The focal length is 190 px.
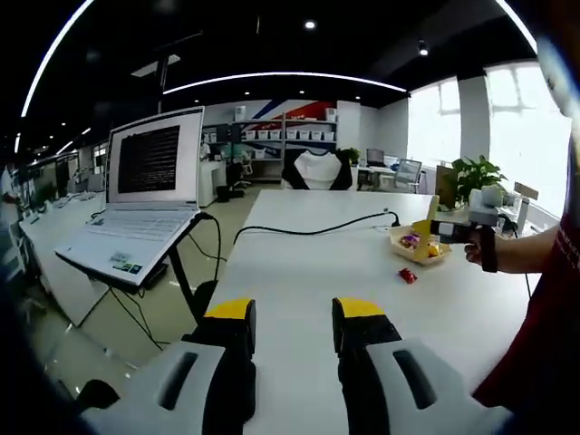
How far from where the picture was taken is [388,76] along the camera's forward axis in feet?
9.093

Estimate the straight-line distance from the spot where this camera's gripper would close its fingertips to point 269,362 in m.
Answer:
0.160

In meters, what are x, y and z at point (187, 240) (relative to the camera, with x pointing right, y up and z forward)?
(-1.308, -0.306, 2.021)

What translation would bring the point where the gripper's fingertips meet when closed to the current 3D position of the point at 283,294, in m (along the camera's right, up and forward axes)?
(-0.020, -0.094, 0.201)

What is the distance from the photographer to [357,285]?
34.6 cm

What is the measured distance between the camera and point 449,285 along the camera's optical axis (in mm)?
306

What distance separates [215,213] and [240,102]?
11.585 feet

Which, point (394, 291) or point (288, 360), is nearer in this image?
point (288, 360)

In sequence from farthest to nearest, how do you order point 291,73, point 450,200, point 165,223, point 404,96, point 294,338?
point 404,96 > point 291,73 > point 450,200 > point 165,223 > point 294,338

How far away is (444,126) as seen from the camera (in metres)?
2.285

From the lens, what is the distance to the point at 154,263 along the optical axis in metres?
0.210

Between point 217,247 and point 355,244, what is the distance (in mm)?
1742

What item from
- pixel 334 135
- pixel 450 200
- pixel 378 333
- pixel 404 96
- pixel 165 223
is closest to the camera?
pixel 378 333

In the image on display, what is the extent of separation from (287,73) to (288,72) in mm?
53

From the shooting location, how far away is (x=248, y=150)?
4807 millimetres

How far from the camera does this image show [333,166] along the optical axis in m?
1.238

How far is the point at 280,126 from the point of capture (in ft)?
15.396

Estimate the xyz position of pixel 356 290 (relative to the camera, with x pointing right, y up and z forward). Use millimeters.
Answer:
(118, -145, 335)

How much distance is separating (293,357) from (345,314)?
0.181 metres

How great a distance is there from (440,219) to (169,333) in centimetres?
162.3

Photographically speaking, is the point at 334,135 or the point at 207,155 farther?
the point at 334,135

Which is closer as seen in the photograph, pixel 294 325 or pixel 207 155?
pixel 294 325

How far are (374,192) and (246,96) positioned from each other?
4850 mm

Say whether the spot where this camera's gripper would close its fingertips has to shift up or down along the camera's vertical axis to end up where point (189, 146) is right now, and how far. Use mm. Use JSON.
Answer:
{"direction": "up", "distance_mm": 204}

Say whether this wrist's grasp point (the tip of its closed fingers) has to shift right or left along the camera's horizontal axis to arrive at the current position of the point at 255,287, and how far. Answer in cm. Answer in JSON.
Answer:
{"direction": "left", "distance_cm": 7.5}

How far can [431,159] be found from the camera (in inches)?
110.24

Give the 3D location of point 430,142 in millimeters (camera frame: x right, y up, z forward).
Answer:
(2571, 1377, 2760)
